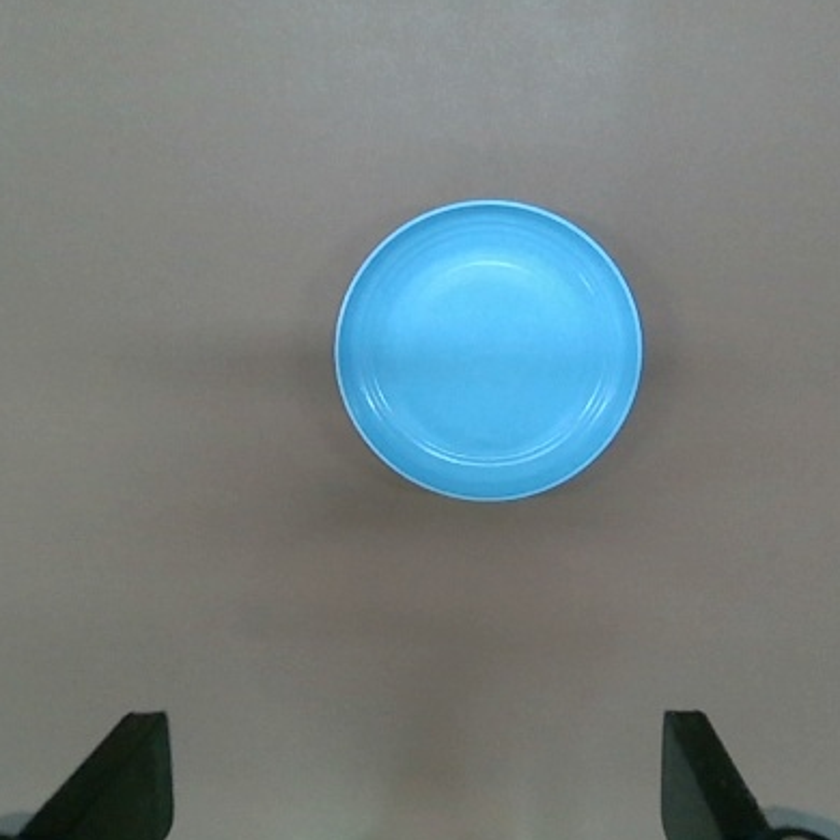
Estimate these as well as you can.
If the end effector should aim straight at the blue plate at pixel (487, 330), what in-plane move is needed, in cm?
The end effector points straight at the blue plate after shifting 2.0 centimetres right and 8.3 centimetres up.
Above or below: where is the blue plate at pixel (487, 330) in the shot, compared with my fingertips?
In the shot, the blue plate at pixel (487, 330) is above the fingertips.
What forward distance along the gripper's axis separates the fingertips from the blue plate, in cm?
The fingertips would come level with the blue plate after a forward move of 39.7 centimetres.
